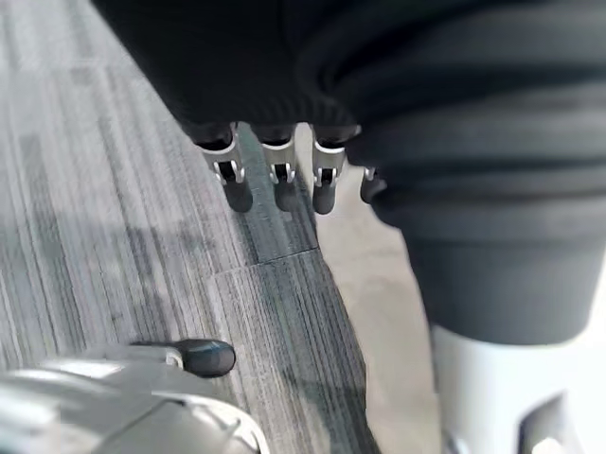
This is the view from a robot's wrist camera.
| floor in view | YES |
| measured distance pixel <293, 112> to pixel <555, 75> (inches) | 2 |
